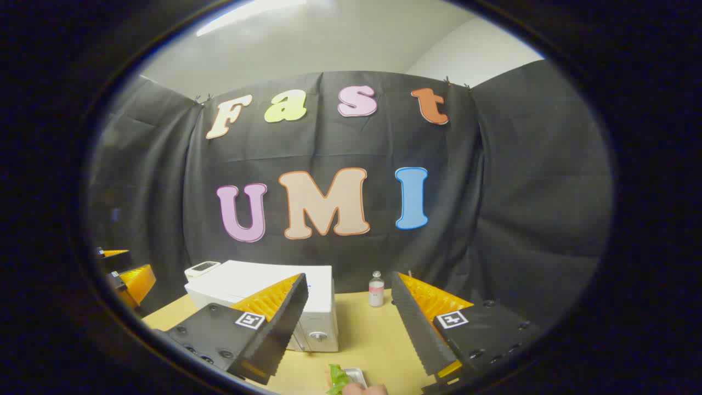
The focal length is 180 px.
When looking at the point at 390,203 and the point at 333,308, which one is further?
the point at 390,203

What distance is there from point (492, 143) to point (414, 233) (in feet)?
2.173

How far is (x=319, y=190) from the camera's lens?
722mm

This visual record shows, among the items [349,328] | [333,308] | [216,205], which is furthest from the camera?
[216,205]

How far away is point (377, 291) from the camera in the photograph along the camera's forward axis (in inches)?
23.95

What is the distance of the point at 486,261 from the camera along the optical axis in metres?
0.642

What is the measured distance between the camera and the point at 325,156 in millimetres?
721

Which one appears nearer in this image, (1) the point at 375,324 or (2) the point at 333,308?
(2) the point at 333,308

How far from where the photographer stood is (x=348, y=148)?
724 millimetres

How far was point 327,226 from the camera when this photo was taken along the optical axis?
729 mm

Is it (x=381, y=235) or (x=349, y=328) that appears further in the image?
(x=381, y=235)

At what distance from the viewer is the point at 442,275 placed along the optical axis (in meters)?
0.777

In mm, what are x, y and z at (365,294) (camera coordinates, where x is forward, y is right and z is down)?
(728, 69, 500)

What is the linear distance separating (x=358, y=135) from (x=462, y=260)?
3.001 ft

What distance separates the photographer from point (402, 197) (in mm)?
738

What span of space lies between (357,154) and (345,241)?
42.5cm

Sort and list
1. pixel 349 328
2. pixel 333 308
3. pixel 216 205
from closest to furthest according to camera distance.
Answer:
1. pixel 333 308
2. pixel 349 328
3. pixel 216 205

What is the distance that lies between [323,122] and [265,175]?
381 millimetres

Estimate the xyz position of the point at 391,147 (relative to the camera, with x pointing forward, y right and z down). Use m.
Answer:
(0.726, 0.177, -0.273)

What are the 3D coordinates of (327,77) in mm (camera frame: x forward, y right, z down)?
(721, -128, -774)

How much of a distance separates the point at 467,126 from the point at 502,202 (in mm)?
487

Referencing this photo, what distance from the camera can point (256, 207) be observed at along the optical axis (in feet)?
2.332

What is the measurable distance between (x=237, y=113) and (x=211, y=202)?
1.827ft
